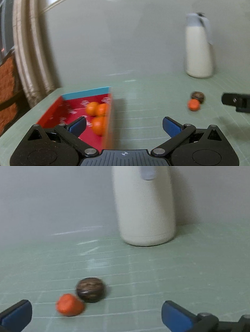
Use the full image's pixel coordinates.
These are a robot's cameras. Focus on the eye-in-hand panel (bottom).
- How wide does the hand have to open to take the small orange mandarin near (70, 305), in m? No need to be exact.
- Probably around 0.03 m.
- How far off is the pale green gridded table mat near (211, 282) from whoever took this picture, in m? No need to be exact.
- 0.25 m.
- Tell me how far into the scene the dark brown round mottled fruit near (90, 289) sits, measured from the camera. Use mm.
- The dark brown round mottled fruit near (90, 289) sits about 265 mm away.
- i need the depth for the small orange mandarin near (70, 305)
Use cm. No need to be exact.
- That's 24 cm.
